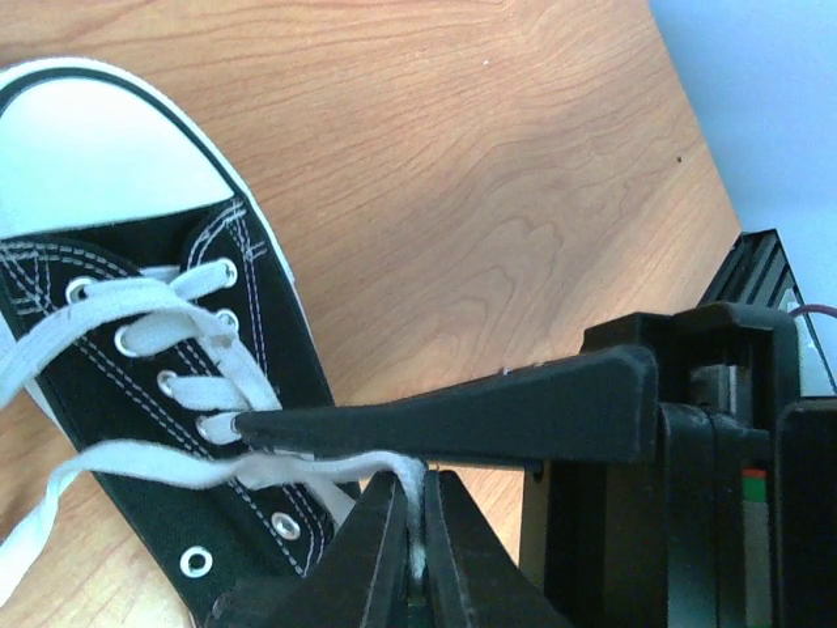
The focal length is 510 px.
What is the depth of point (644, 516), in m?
0.088
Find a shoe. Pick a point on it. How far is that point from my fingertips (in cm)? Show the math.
Where the fingertips would meet: pixel (417, 501), depth ≈ 9.5 cm
Shoe: pixel (152, 326), depth ≈ 14.2 cm
Forward = object depth - fingertip depth = 14.2 - 9.5 = 4.7 cm
Right of the fingertips ≈ -7.4 cm
Down from the fingertips ≈ -3.2 cm
Straight-line distance = sqrt(forward^2 + right^2 + down^2) = sqrt(4.7^2 + (-7.4)^2 + (-3.2)^2) = 9.3 cm
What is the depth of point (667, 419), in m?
0.086
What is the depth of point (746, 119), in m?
0.536
